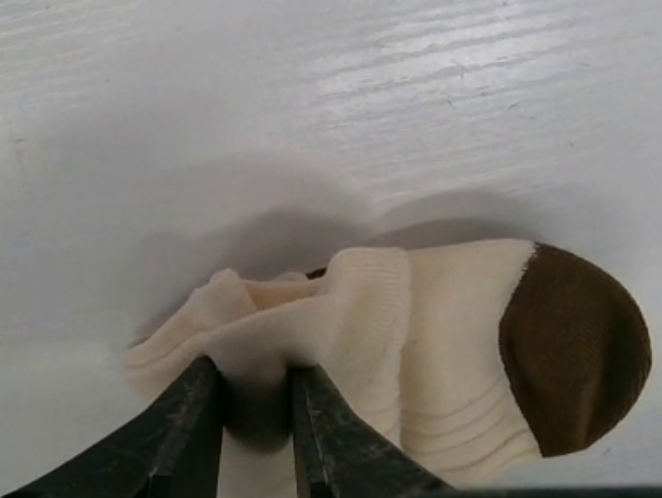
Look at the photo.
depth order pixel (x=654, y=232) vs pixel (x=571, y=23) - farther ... Pixel (x=654, y=232)
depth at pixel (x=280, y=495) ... 15.7 cm
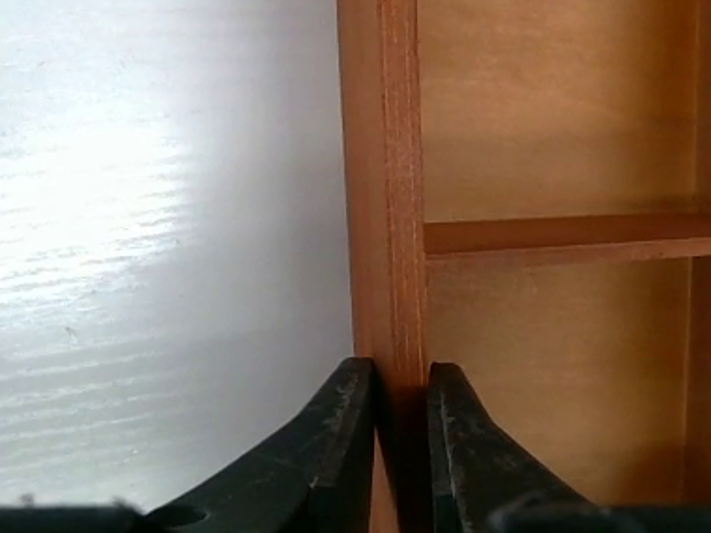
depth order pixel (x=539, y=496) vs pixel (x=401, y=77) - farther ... Pixel (x=401, y=77)
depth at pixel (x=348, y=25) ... 14.2 cm
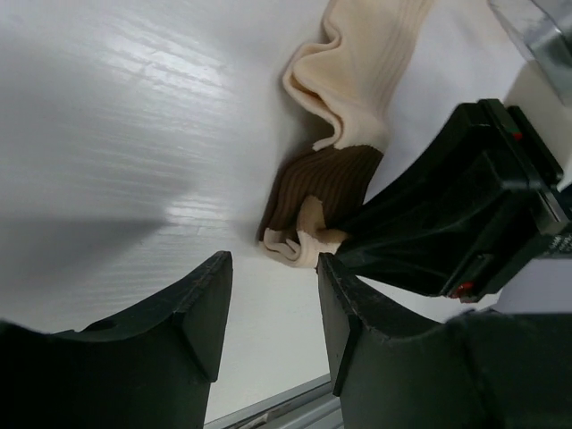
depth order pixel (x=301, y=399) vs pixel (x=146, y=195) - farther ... Pixel (x=301, y=399)
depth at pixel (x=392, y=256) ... 20.6 cm
